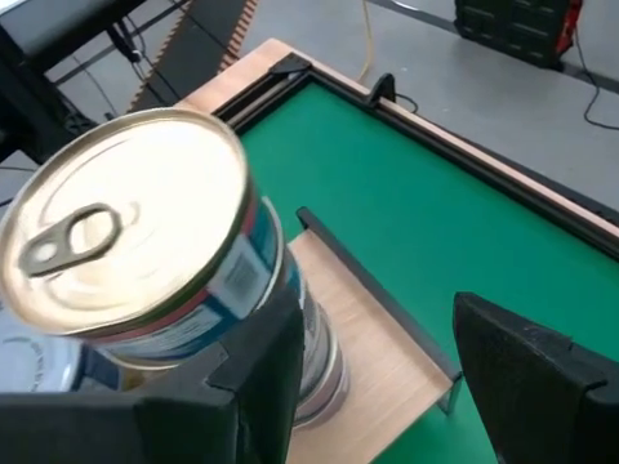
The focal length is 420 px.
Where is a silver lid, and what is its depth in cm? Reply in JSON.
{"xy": [152, 169], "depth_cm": 14.4}
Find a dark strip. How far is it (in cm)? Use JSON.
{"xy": [310, 223], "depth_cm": 39.3}
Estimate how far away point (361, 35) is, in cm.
237.7
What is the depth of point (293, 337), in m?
0.09
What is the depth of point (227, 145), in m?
0.14
